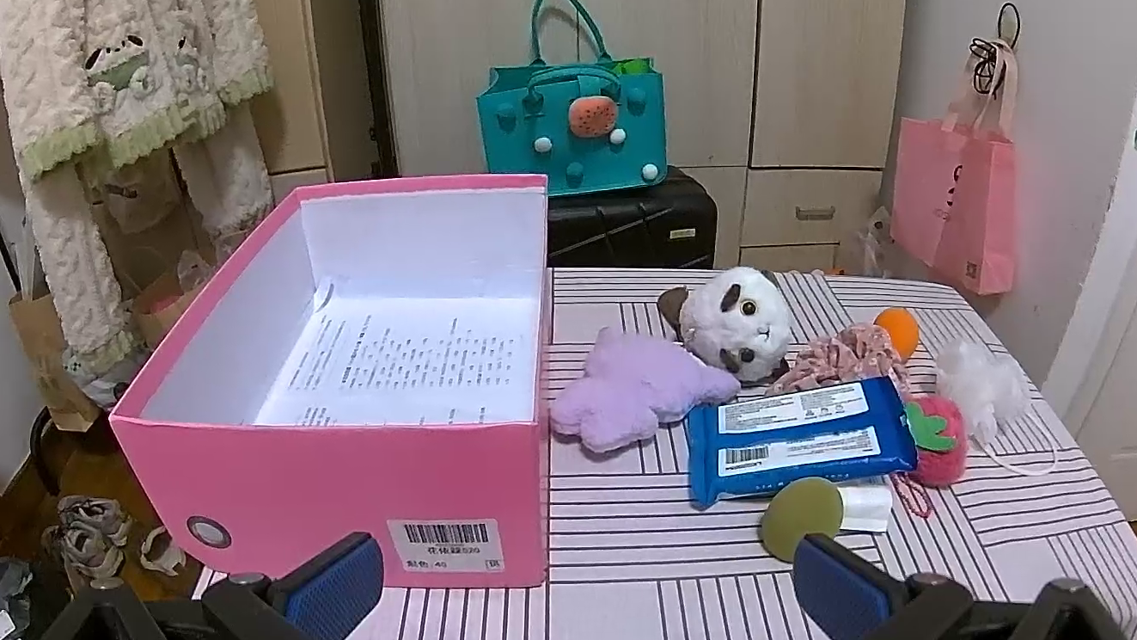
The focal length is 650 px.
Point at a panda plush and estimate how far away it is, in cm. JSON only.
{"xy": [734, 322], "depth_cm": 39.8}
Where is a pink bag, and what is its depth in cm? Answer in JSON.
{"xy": [953, 170], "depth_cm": 93.6}
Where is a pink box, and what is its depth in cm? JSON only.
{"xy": [351, 376], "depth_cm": 43.7}
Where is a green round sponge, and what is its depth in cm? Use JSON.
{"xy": [805, 508], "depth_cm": 30.7}
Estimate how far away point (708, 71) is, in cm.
110.2
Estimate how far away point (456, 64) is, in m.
1.029
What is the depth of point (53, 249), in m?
0.687
